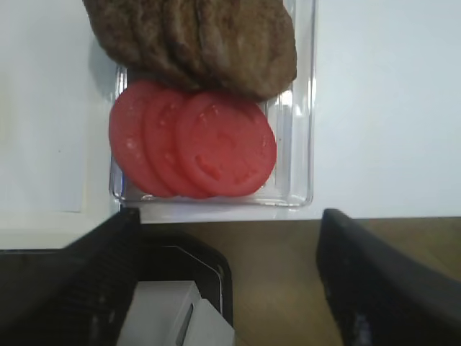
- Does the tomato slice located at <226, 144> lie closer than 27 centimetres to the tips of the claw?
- yes
